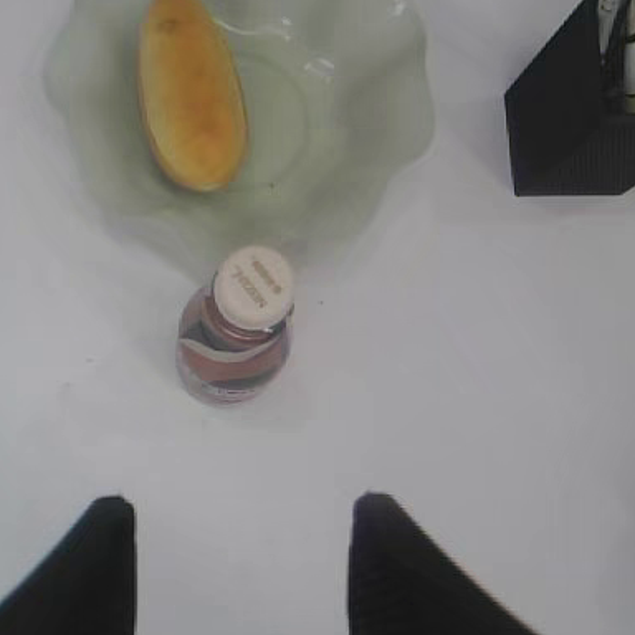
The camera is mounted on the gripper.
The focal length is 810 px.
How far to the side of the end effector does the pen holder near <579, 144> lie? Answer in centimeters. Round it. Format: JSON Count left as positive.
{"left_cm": -19}
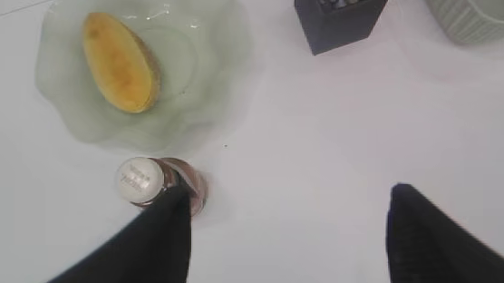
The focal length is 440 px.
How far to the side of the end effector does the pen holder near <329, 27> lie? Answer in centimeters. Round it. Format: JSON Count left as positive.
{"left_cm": -5}
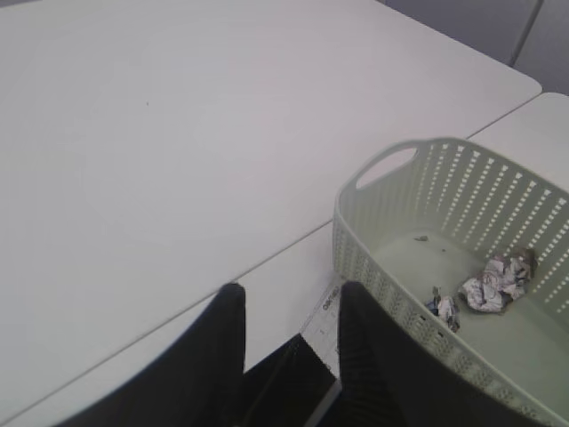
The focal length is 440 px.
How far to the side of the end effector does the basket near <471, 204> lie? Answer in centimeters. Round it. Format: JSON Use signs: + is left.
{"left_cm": -15}
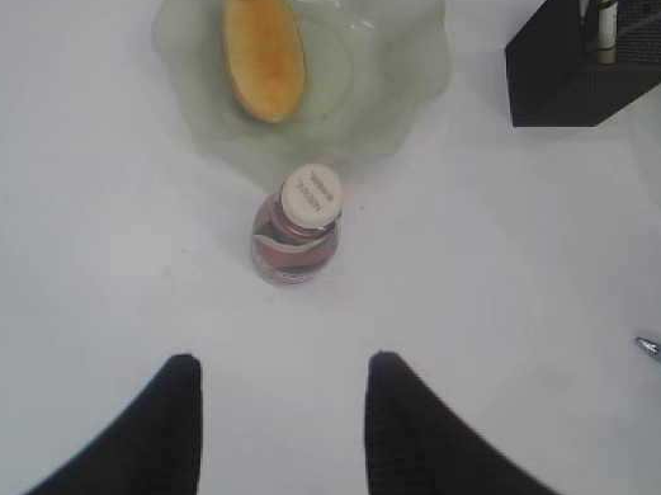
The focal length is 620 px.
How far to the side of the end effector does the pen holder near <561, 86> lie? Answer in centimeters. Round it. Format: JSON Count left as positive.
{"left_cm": -20}
